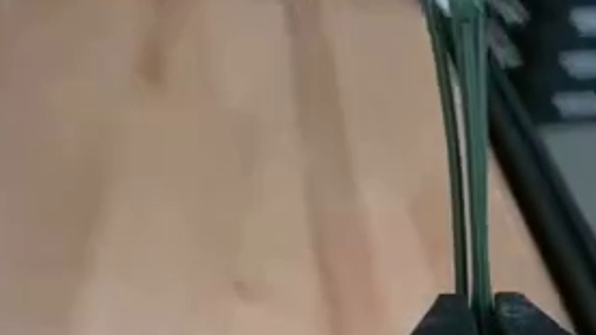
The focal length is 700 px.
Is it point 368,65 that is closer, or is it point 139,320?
point 139,320

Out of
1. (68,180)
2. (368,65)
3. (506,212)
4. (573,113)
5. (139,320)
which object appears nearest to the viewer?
(139,320)

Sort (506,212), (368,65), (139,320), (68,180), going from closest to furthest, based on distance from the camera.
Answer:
(139,320), (506,212), (68,180), (368,65)

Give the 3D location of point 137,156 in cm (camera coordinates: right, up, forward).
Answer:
(-8.0, 0.5, 36.9)

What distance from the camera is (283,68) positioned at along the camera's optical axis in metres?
0.43

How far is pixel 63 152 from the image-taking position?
37.6cm

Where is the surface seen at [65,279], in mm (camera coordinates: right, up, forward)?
(-95, -47, 303)

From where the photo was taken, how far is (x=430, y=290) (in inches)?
11.14

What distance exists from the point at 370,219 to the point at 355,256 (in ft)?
0.08

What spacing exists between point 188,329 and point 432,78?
21.8 cm

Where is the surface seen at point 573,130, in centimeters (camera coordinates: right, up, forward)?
(27.0, 3.6, 65.9)

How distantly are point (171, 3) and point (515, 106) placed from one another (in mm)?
258

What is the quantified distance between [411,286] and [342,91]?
0.15 meters

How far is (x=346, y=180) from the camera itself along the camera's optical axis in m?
0.34

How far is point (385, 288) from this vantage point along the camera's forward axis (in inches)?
11.26

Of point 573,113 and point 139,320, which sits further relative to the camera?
point 573,113

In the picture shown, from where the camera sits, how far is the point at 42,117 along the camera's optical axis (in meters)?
0.40

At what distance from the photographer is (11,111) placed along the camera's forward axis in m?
0.41

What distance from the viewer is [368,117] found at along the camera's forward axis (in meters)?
0.39

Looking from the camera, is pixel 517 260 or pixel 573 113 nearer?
pixel 517 260

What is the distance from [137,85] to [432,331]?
36.3 cm

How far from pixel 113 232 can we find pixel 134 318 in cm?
5.4

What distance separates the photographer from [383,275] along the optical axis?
29.2 cm
